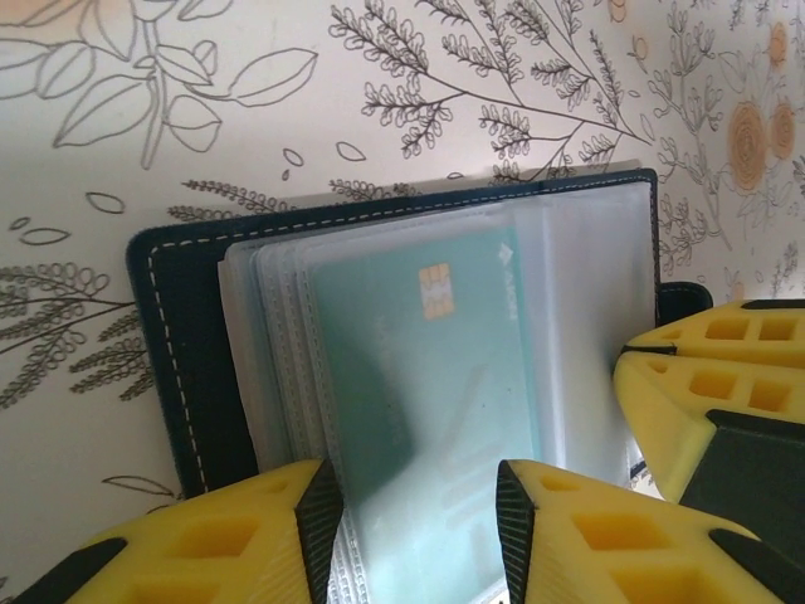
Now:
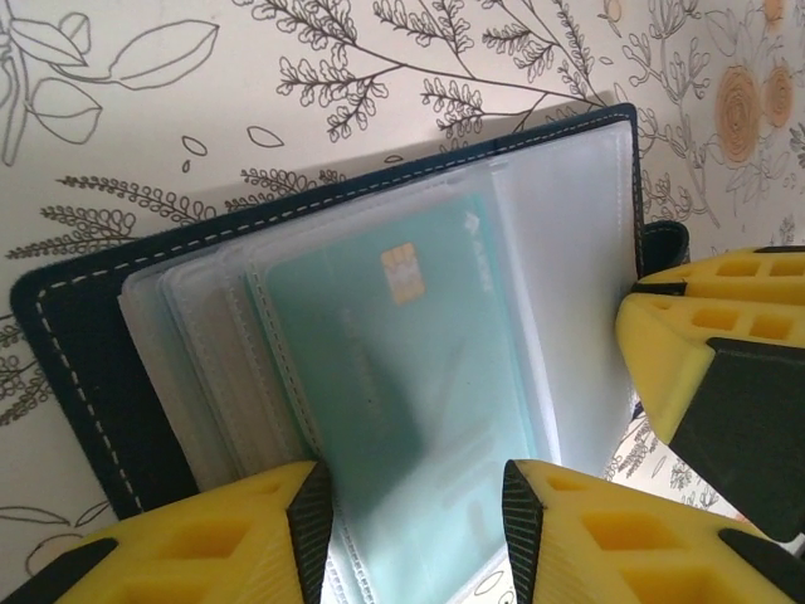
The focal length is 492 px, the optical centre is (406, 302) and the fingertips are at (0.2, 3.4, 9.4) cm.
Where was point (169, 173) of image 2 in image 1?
[271, 180]
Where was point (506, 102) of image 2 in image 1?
[549, 128]
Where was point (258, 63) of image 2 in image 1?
[347, 87]
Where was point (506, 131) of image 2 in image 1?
[548, 157]
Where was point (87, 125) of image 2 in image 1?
[209, 136]
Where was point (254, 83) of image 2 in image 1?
[344, 104]
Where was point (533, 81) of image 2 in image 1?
[573, 110]
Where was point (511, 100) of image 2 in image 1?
[553, 126]
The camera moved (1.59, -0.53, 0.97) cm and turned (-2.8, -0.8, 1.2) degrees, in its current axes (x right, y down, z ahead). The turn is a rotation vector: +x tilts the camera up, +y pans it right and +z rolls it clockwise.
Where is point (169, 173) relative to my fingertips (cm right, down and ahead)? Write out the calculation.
Same point in image 1: (271, 180)
Lens distortion: small
Without the rotation = (271, 180) rotated by (2.8, 0.8, -1.2) degrees = (274, 157)
Disparity in x = 274 - 169 = 105 px
Pixels from centre = 274 - 406 = -132 px
Depth = (focal length * move right - pixels from centre * move ahead) / disparity = (492 * 1.59 - (-132) * 0.97) / 105 = (782.28 - (-128.04)) / 105 = 910.32 / 105 = 8.7 cm
Right of the camera = (x - centre x) * depth / focal length = (169 - 406) * 8.7 / 492 = -4.2 cm
Down from the camera = (y - centre y) * depth / focal length = (173 - 302) * 8.7 / 492 = -2.3 cm
Offset = (right, down, depth) - fingertips = (-4.2, -2.3, 8.7) - (0.2, 3.4, 9.4) = (-4.4, -5.7, -0.7) cm
Would closing now pinch that exact spot? no
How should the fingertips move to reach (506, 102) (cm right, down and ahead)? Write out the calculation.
Same point in image 1: (549, 128)
Lens distortion: small
Without the rotation = (549, 128) rotated by (2.8, 0.8, -1.2) degrees = (555, 97)
Disparity in x = 555 - 506 = 49 px
Pixels from centre = 555 - 406 = 149 px
Depth = (focal length * move right - pixels from centre * move ahead) / disparity = (492 * 1.59 - 149 * 0.97) / 49 = (782.28 - 144.53) / 49 = 637.75 / 49 = 13.0 cm
Right of the camera = (x - centre x) * depth / focal length = (506 - 406) * 13.0 / 492 = 2.6 cm
Down from the camera = (y - centre y) * depth / focal length = (102 - 302) * 13.0 / 492 = -5.3 cm
Offset = (right, down, depth) - fingertips = (2.6, -5.3, 13.0) - (0.2, 3.4, 9.4) = (2.4, -8.7, 3.6) cm
Would closing now pinch that exact spot? no
